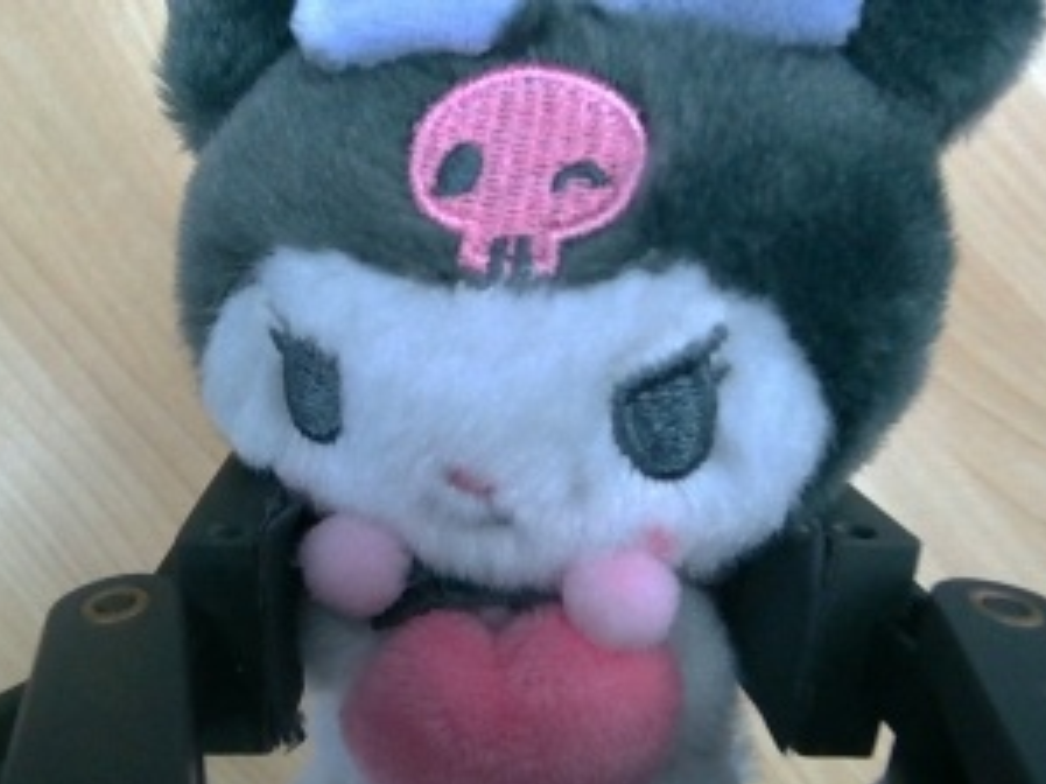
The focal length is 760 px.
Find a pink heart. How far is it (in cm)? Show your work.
Position in the image: (509, 722)
Endpoints: (344, 724), (673, 724)
Size in the image = 673 - 344 = 329 px
Physical size ≈ 3.1 cm
Depth = focal length · physical size / size in the image = 760 · 3.1 / 329 = 7.2 cm
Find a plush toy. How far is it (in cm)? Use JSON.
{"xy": [568, 253], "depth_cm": 6.5}
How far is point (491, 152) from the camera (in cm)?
6.3
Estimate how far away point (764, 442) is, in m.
0.07
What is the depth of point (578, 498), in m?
0.07
